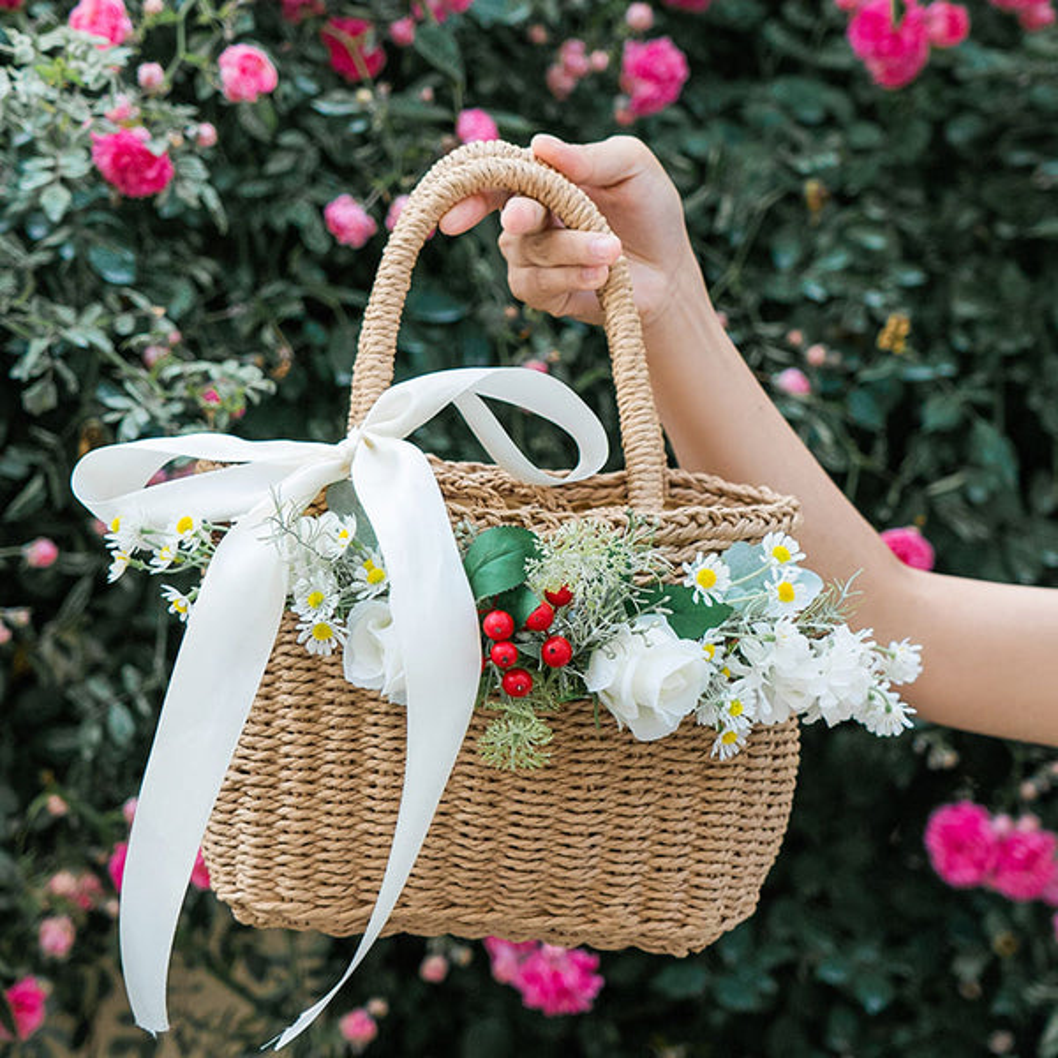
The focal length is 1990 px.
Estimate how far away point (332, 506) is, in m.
0.85
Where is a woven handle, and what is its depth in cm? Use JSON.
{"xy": [614, 298], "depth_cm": 91.9}
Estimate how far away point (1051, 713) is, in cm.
112.5
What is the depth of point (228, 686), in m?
0.82
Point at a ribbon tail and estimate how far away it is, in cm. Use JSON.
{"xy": [422, 651], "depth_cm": 79.3}
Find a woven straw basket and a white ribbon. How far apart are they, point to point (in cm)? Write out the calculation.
Woven straw basket: pixel (593, 785), depth ~ 86.0 cm
White ribbon: pixel (258, 618), depth ~ 82.2 cm
Difference across the image ~ 15.8 cm
Depth difference = 86.0 - 82.2 = 3.8 cm
Distance = sqrt(difference across the image**2 + depth difference**2) = sqrt(15.8**2 + 3.8**2) = 16.3 cm
